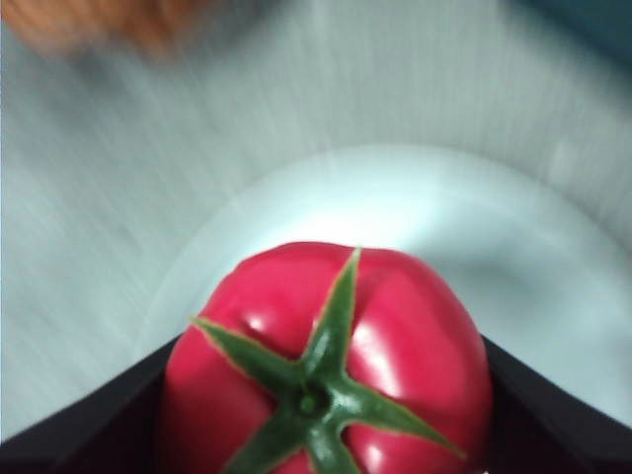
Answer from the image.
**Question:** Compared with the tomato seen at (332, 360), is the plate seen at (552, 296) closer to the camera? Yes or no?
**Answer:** No.

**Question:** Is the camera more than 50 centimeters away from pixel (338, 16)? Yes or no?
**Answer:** No.

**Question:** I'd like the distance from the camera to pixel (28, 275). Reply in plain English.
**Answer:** It's roughly 22.7 centimeters from the lens.

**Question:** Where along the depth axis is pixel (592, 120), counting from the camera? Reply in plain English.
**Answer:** Roughly 16.3 centimeters from the viewpoint.

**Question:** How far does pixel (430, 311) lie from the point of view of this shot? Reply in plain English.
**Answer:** Its depth is about 8.8 centimeters.

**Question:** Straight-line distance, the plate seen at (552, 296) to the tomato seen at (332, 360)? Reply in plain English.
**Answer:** I get 10.1 centimeters.

